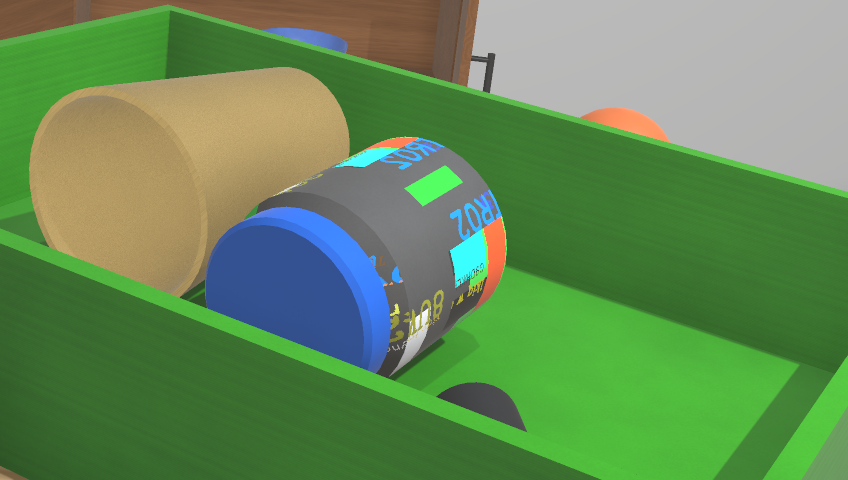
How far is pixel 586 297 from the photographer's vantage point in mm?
589

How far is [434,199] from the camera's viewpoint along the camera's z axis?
47.9cm

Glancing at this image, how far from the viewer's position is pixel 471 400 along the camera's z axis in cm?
42.6

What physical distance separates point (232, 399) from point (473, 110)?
26.0cm

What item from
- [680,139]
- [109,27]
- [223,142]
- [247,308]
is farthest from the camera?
[680,139]

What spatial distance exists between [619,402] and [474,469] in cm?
18.1

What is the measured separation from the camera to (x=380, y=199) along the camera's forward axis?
463mm

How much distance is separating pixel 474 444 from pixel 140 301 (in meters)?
0.104

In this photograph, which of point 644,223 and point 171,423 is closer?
point 171,423

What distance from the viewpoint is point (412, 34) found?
2.498 meters

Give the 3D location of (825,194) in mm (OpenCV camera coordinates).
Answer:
(155, -18, 531)

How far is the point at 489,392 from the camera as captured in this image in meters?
0.432

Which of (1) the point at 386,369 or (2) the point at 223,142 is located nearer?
(1) the point at 386,369

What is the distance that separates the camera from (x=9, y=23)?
2030 millimetres

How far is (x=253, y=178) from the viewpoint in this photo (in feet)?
1.702

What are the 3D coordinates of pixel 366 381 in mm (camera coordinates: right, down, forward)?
(-14, 36, 347)

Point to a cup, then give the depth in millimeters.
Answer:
[144, 183], 573 millimeters

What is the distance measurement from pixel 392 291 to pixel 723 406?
5.68 inches
